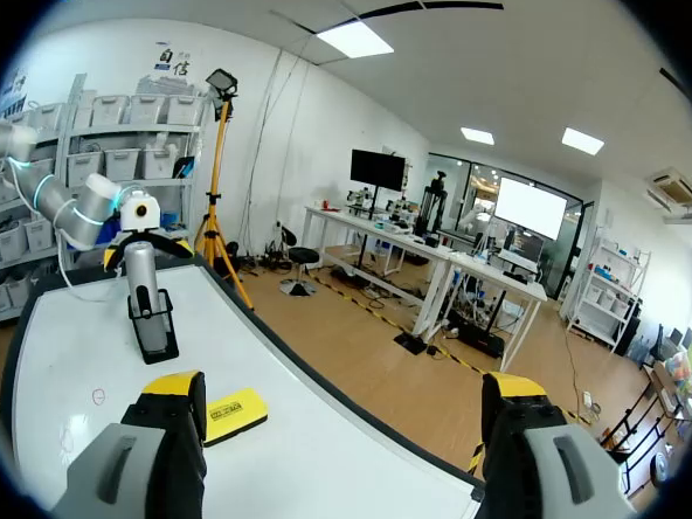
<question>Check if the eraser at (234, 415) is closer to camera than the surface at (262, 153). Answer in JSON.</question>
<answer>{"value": true}</answer>
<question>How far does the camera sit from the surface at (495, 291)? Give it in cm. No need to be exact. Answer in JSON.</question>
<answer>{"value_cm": 315}</answer>
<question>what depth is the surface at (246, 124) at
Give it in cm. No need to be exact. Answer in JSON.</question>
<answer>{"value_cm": 215}</answer>
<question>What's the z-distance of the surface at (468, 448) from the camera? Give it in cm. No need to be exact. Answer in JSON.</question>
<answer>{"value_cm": 91}</answer>
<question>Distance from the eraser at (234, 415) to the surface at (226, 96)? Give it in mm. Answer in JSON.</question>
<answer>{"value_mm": 1897}</answer>
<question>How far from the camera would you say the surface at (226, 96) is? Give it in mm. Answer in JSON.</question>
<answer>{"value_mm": 1333}</answer>
